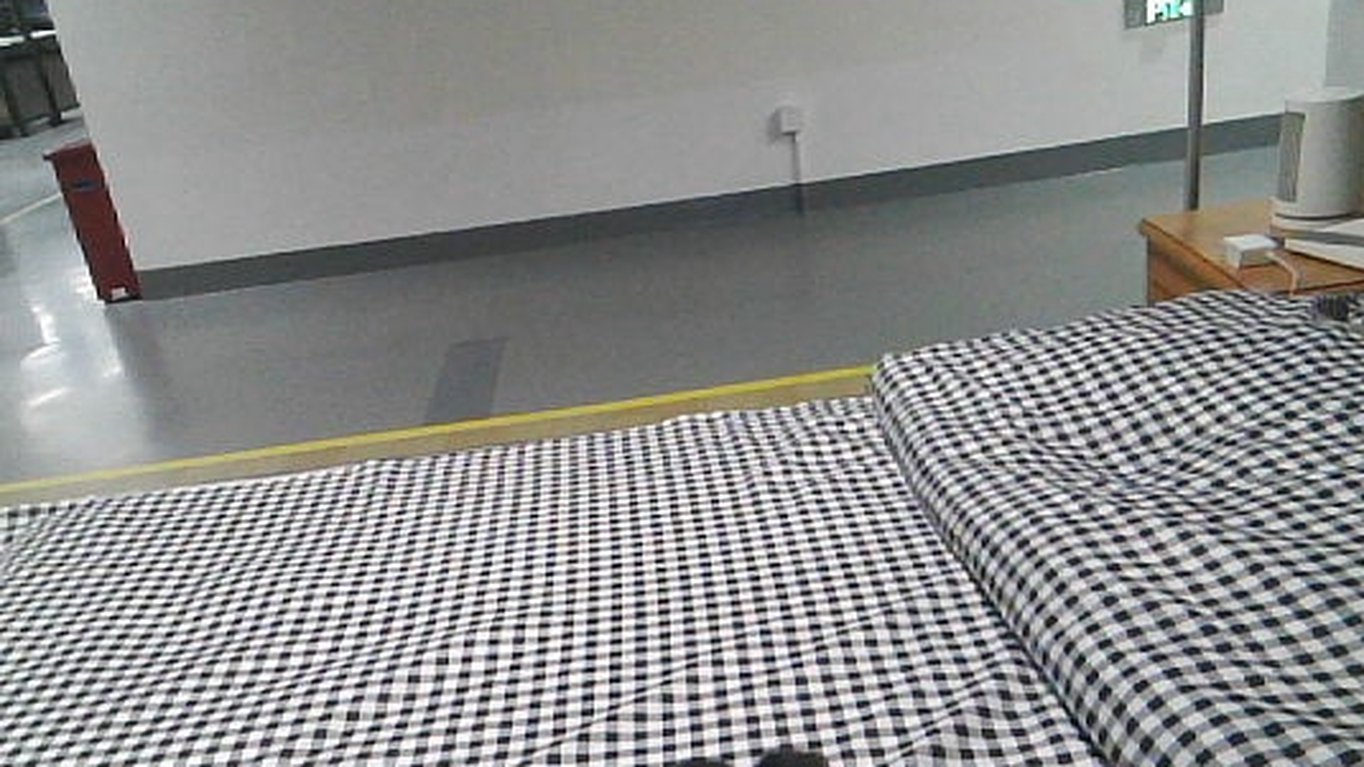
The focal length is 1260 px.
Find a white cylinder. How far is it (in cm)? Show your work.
Position in the image: (1321, 133)
Endpoints: (1317, 219), (1324, 89)
Size in the image = √((1324 − 1317)² + (219 − 89)²) = 130 px
Real size ≈ 18.3 cm
Distance = focal length × real size / size in the image = 1260 × 18.3 / 130 = 177.4 cm
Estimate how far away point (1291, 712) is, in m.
0.736
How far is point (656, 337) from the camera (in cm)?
360.0
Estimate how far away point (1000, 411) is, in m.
1.260
